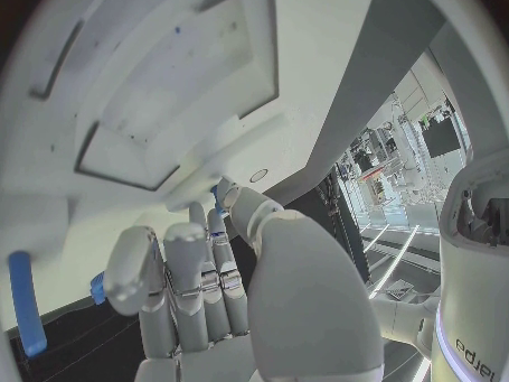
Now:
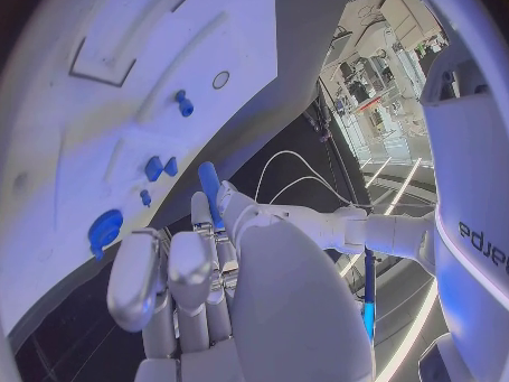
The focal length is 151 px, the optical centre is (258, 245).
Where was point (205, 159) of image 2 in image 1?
hidden
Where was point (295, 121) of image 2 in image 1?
[307, 194]
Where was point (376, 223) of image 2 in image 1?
[377, 308]
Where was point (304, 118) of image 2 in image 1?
[316, 192]
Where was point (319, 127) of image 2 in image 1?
[328, 201]
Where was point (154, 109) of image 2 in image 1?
[187, 197]
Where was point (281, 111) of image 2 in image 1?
[297, 188]
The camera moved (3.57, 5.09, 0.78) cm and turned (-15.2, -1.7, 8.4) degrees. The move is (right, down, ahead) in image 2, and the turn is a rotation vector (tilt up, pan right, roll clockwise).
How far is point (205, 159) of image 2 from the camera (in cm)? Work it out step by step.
Same point in image 1: hidden, so can't triangulate
Depth ~ 31.2 cm
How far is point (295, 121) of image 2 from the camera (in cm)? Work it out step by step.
Same point in image 1: (307, 194)
Lens distortion: too large to triangulate
Depth ~ 57.9 cm
